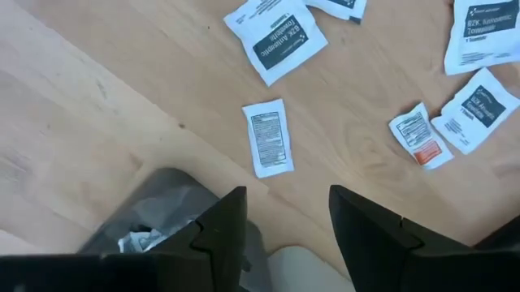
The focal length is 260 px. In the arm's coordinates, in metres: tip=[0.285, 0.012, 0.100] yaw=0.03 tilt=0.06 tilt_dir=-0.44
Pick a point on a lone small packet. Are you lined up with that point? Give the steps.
Lone small packet: at (267, 138)
Going straight down, the gripper lands at: (268, 124)
Offset right in the picture ≈ 0.000 m
Offset up in the picture ≈ -0.012 m
Picture right, in the arm's axes = (cos(yaw), sin(yaw)) = (cos(0.03), sin(0.03)) = (1.000, 0.030)
Picture up, in the arm's axes = (-sin(yaw), cos(yaw)) = (-0.030, 1.000)
Move = offset right × picture right + offset up × picture up = 0.000 × (1.000, 0.030) + (-0.012) × (-0.030, 1.000) = (0.000, -0.012) m
New position = tip + move = (0.285, 0.012) + (0.000, -0.012) = (0.285, 0.000) m
Length of the move = √(0.000² + (-0.012)²) = 0.012 m
Lined up (within 0.02 m)? 0.012 < 0.02, so yes
